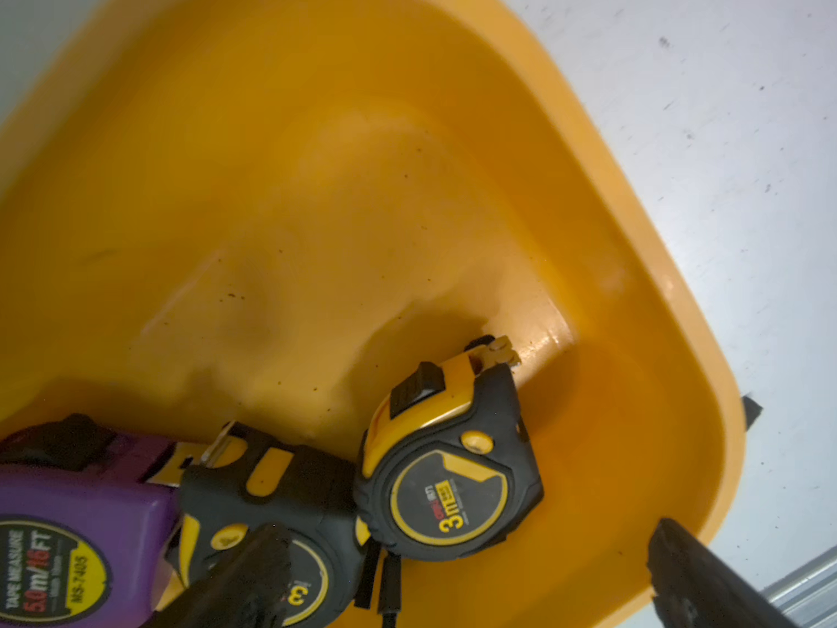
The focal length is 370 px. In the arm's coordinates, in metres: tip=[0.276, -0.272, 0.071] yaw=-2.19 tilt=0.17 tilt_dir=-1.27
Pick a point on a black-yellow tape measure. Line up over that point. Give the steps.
Black-yellow tape measure: pixel (448, 485)
Going straight down, the gripper lands at: (461, 471)
Error right in the image ~ -0.005 m
Error up in the image ~ -0.005 m
Image right, in the arm's axes = (cos(yaw), sin(yaw)) = (cos(-2.19), sin(-2.19)) = (-0.580, -0.814)
Image up, in the arm's axes = (-sin(yaw), cos(yaw)) = (0.814, -0.580)
Move = error right * image right + error up * image up = -0.005 * (-0.580, -0.814) + (-0.005) * (0.814, -0.580) = (-0.001, 0.007) m
New position = tip + move = (0.276, -0.272) + (-0.001, 0.007) = (0.275, -0.265) m
Distance to move = sqrt((-0.001)**2 + 0.007**2) = 0.007 m
Lined up to begin with (within 0.02 m)? 0.007 < 0.02, so yes
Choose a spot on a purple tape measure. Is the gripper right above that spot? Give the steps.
Purple tape measure: pixel (61, 513)
Going straight down, the gripper lands at: (461, 471)
Error right in the image ~ -0.120 m
Error up in the image ~ -0.006 m
Image right, in the arm's axes = (cos(yaw), sin(yaw)) = (cos(-2.19), sin(-2.19)) = (-0.580, -0.814)
Image up, in the arm's axes = (-sin(yaw), cos(yaw)) = (0.814, -0.580)
Move = error right * image right + error up * image up = -0.120 * (-0.580, -0.814) + (-0.006) * (0.814, -0.580) = (0.065, 0.101) m
New position = tip + move = (0.276, -0.272) + (0.065, 0.101) = (0.341, -0.171) m
Distance to move = sqrt(0.065**2 + 0.101**2) = 0.120 m
Lined up (within 0.02 m)? 0.120 >= 0.02, so no
